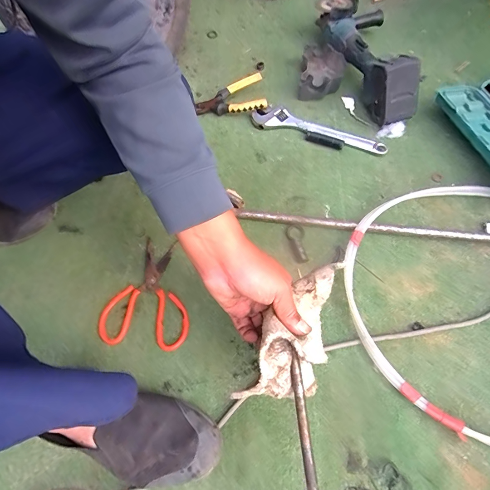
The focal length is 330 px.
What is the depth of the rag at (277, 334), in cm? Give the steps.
Edges: (331, 263), (276, 398)
Actual size across the view ~ 16.6 cm
Size in pixels = sqrt((331 - 276)**2 + (398 - 263)**2) = 146 px
Depth = focal length * actual size / size in pixels = 330 * 16.6 / 146 = 37.5 cm
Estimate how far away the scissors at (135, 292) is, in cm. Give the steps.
Edges: (176, 240), (176, 349)
Actual size across the view ~ 18.1 cm
Size in pixels = 349 - 240 = 109 px
Depth = focal length * actual size / size in pixels = 330 * 18.1 / 109 = 54.8 cm
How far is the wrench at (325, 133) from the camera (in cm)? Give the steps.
Edges: (251, 112), (387, 148)
Actual size across the view ~ 29.8 cm
Size in pixels = sqrt((387 - 251)**2 + (148 - 112)**2) = 141 px
Depth = focal length * actual size / size in pixels = 330 * 29.8 / 141 = 69.7 cm
